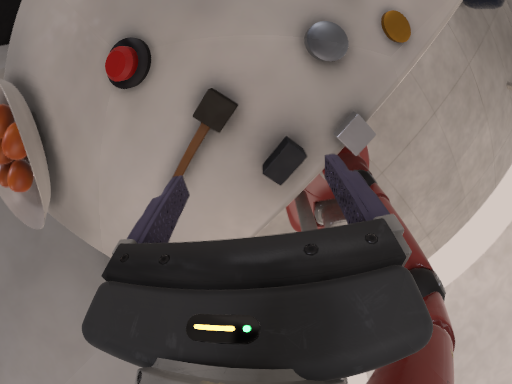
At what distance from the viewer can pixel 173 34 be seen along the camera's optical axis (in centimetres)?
19.5

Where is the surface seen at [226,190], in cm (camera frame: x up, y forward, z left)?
(0.3, 33.4, 5.0)

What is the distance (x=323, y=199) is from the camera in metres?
0.767

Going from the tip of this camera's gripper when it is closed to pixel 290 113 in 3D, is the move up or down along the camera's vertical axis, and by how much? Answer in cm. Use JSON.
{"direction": "up", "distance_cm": 9.6}

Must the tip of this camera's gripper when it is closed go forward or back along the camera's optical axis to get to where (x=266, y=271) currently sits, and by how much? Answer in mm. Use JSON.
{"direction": "back", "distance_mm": 98}

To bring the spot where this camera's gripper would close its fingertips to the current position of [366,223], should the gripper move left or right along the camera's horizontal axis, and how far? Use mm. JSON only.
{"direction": "right", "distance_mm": 41}

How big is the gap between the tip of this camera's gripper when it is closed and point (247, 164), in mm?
158

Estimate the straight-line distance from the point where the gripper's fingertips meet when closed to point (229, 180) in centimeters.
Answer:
17.6

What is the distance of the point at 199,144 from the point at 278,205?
0.556ft

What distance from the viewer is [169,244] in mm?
70

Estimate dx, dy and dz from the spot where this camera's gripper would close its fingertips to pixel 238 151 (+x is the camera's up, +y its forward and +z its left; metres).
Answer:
(0.048, 0.142, 0.024)

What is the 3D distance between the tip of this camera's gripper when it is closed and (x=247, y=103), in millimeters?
149

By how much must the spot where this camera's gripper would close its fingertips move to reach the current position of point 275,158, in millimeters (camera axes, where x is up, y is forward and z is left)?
(33, 116, -29)

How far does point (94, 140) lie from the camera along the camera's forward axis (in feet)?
0.908

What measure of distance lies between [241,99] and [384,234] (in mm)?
248

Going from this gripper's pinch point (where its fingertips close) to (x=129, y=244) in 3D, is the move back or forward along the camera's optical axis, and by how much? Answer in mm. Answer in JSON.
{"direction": "back", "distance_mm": 80}

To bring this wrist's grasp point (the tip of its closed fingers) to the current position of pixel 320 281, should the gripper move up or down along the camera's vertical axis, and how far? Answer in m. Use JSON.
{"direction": "down", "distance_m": 0.038}

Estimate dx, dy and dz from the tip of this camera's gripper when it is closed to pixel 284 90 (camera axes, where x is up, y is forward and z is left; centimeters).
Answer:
(12.3, 9.0, -4.1)

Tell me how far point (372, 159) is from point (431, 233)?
1381mm

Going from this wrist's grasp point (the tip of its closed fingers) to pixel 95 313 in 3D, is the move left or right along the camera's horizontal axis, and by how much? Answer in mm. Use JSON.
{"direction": "left", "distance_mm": 52}
